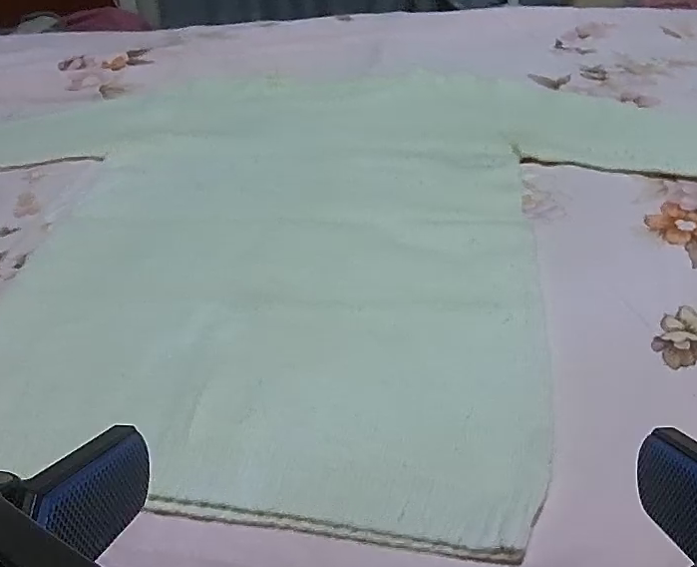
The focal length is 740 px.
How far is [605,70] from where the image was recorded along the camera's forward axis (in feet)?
2.439

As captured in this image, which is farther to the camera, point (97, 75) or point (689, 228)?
point (97, 75)

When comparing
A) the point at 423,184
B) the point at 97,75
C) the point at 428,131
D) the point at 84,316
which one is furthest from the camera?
the point at 97,75

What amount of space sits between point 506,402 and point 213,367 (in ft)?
0.538

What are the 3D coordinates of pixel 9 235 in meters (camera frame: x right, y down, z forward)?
(-0.280, -0.037, 0.565)

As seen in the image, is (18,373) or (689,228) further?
(689,228)

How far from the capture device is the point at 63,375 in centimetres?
41.9

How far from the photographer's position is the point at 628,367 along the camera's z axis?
38.8 cm

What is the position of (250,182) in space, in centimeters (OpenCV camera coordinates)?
(-8.0, -8.2, 59.7)

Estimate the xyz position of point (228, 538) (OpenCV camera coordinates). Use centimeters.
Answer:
(-5.6, 11.8, 32.6)

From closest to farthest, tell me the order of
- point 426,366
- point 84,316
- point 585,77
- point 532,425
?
1. point 532,425
2. point 426,366
3. point 84,316
4. point 585,77

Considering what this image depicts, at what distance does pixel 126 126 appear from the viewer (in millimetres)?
705

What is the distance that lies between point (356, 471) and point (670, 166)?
38.6 centimetres

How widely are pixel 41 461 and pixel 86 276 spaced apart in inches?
6.83

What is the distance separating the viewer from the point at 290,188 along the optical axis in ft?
1.900

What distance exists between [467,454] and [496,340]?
8.8cm

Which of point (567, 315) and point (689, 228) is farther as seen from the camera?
point (689, 228)

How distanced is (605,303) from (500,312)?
6.6cm

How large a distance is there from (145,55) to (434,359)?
2.089ft

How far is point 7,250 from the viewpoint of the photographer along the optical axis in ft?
1.797

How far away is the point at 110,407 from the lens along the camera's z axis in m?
0.395

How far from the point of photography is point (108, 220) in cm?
56.6

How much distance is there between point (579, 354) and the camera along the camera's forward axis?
40.2 cm
